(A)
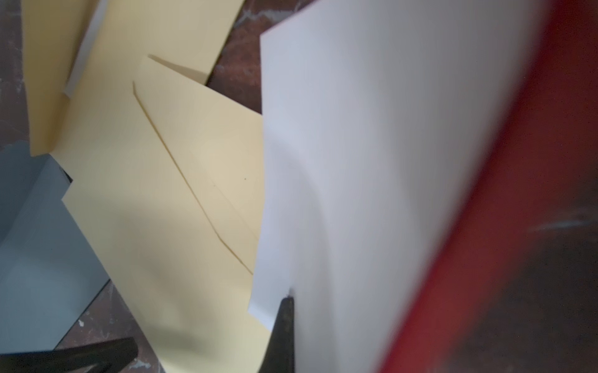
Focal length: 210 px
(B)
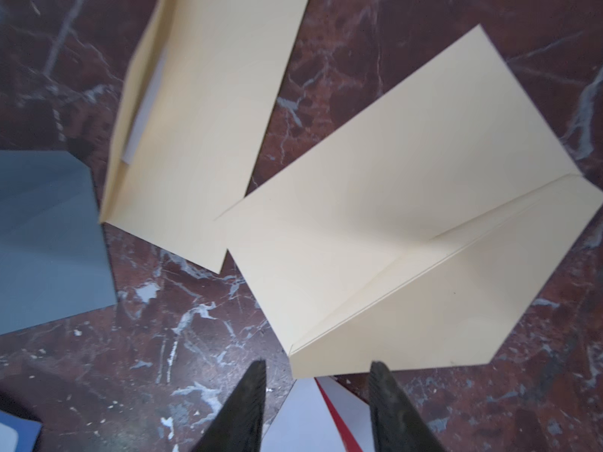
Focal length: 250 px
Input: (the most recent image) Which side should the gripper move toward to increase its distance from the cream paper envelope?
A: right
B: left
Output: B
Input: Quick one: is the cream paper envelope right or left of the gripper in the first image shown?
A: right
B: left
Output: B
